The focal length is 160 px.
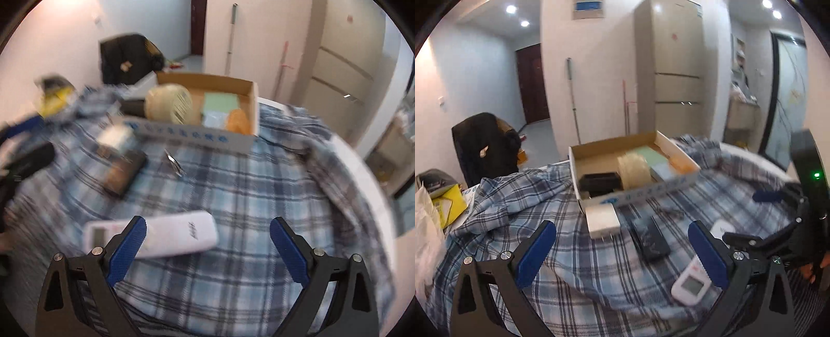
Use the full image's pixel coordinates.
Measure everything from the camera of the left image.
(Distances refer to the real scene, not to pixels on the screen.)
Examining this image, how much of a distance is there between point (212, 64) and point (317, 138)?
60.63 inches

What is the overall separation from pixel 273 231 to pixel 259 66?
158.7 cm

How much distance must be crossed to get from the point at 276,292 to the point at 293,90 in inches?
62.63

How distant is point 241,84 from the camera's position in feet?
0.981

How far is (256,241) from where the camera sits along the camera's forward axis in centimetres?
15.2

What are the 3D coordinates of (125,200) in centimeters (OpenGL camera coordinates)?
(-9.8, -3.3, -17.3)

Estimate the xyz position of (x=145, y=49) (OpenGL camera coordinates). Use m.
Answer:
(-0.524, 1.063, -0.996)

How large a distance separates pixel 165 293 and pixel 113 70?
62.84 inches

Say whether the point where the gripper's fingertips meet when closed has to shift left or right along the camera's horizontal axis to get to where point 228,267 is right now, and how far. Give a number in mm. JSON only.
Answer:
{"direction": "right", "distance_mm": 20}

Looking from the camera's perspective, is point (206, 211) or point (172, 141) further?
point (172, 141)

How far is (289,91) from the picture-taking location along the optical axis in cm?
128.3

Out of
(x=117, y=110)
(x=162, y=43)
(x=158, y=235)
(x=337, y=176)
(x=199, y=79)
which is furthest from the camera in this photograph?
(x=162, y=43)

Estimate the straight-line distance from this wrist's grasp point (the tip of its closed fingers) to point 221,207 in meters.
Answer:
0.049

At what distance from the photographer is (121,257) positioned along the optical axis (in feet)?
0.226

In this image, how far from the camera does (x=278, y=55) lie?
1047 mm

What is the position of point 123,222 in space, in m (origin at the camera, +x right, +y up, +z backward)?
(-0.085, -0.051, -0.141)

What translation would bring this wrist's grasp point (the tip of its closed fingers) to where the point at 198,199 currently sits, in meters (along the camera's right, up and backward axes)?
(-0.010, 0.006, -0.051)

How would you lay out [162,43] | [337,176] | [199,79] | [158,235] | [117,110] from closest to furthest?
[158,235] < [337,176] < [117,110] < [199,79] < [162,43]

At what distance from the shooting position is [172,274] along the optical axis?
128mm

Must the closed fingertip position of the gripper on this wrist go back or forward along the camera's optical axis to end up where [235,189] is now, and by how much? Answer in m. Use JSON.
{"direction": "forward", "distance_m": 0.062}

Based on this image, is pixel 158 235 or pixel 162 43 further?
pixel 162 43

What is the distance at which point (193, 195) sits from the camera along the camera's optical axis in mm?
183

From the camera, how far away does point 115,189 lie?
0.163m

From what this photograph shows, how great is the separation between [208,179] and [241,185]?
0.042 metres

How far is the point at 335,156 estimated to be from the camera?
0.170 meters

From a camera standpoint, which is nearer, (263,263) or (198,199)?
(263,263)

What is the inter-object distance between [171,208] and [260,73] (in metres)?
1.575
